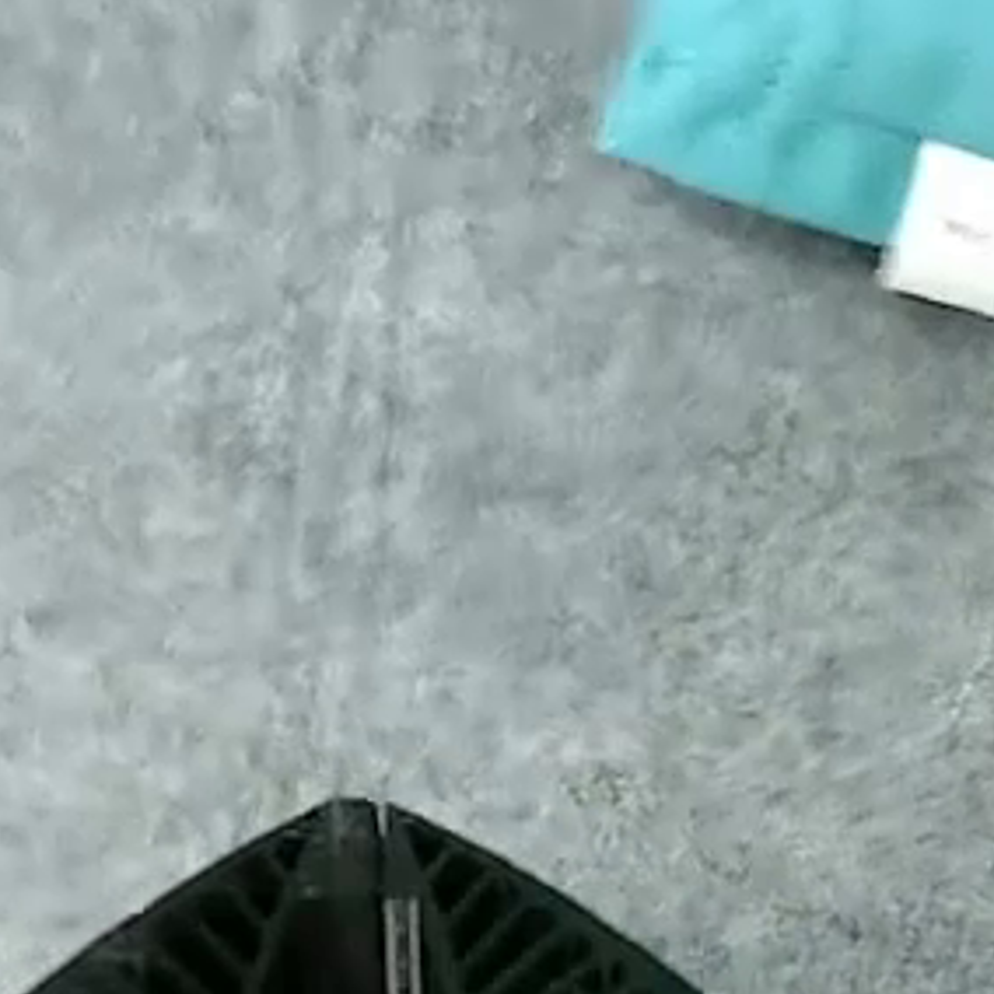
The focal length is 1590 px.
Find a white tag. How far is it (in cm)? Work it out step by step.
Location: (964, 232)
Opposite edges: (941, 303), (987, 160)
Apparent size = √((987 - 941)² + (303 - 160)²) = 150 px
True size ≈ 1.6 cm
Depth = focal length · true size / apparent size = 1590 · 1.6 / 150 = 17.0 cm
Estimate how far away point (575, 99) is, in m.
0.185
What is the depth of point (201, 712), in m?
0.213
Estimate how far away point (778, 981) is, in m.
0.222
